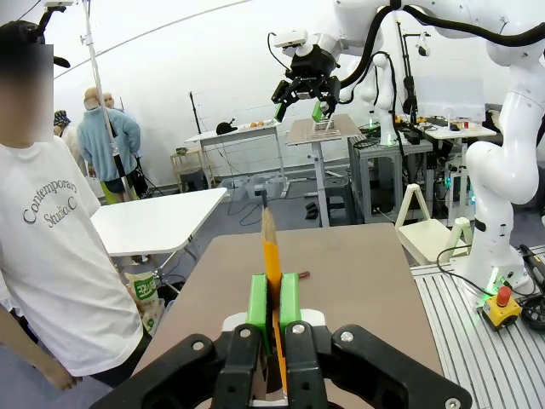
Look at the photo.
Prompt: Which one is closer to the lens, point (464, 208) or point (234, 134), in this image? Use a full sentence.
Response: Of point (464, 208) and point (234, 134), the lower depth value goes to point (464, 208).

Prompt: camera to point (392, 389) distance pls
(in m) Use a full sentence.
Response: Seen from the camera, point (392, 389) lies at a depth of 0.08 m.

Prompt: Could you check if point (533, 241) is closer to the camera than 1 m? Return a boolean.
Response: false

